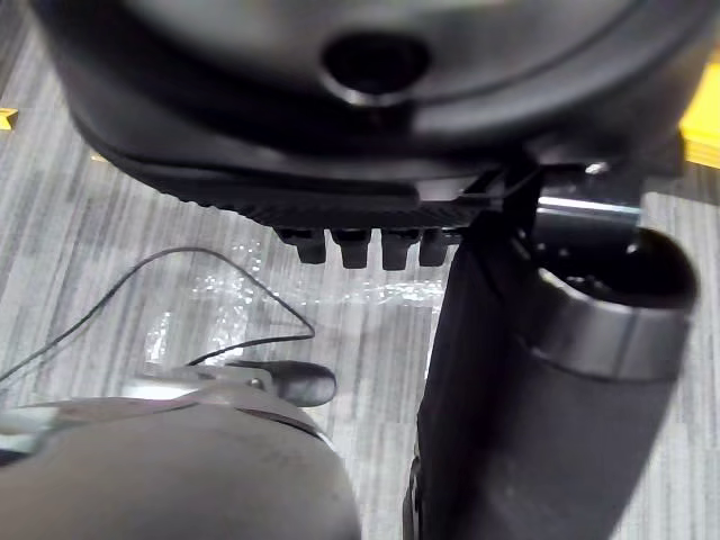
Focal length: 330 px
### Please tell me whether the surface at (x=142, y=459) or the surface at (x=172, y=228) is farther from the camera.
The surface at (x=172, y=228).

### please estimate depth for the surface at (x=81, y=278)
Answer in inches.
About 23.4 in.

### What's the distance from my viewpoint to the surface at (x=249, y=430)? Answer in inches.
About 5.6 in.

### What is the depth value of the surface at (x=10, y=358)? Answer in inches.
About 22.5 in.

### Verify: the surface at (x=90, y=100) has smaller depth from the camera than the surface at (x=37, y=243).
Yep.

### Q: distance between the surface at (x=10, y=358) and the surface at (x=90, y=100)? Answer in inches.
About 32.1 in.

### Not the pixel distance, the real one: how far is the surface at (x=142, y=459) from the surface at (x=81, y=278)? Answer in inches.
About 26.9 in.

